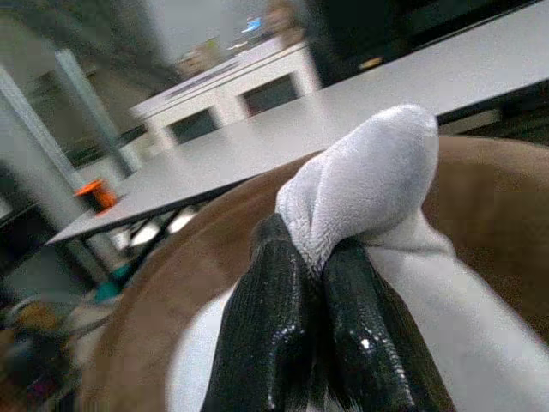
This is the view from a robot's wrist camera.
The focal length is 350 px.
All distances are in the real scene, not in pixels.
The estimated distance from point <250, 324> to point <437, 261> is 0.070m.
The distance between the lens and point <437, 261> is 0.106m.
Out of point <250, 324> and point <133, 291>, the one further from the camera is point <133, 291>.
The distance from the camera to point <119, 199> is 1.015m.
